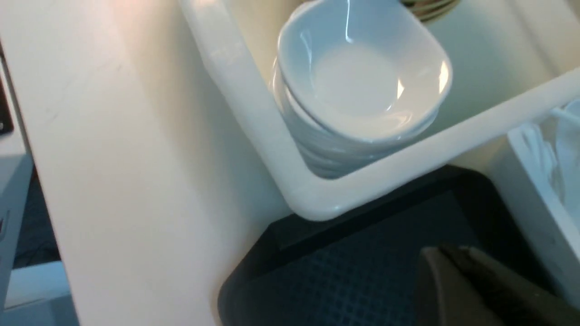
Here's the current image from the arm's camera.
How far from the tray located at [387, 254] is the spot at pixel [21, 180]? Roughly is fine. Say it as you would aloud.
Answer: Thirty-eight centimetres
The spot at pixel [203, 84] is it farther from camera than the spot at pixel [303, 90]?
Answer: Yep
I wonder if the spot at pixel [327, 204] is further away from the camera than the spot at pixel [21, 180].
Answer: Nope
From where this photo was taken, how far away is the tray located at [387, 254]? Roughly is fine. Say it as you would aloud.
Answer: Forty-one centimetres
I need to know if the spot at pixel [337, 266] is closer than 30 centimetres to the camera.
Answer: Nope
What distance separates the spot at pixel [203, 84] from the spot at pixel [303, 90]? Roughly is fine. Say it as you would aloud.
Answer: Sixteen centimetres
